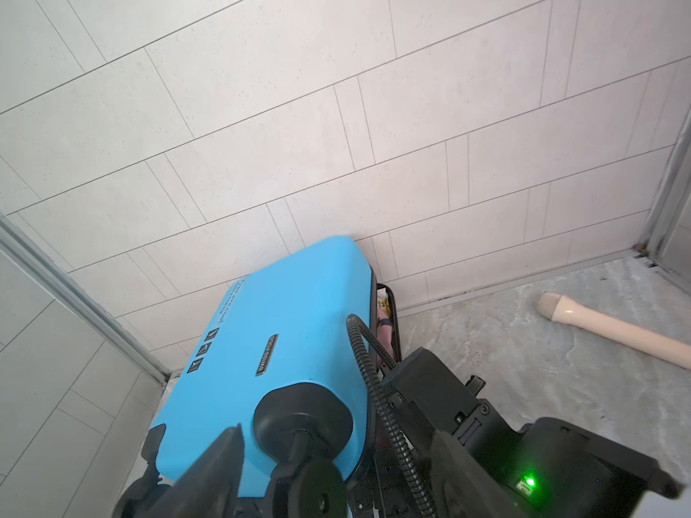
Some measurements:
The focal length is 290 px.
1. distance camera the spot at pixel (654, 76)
47.3 cm
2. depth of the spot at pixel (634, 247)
62.3 cm
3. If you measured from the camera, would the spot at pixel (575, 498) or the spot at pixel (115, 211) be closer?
the spot at pixel (575, 498)
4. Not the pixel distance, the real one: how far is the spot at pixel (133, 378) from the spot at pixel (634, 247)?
114.1 cm
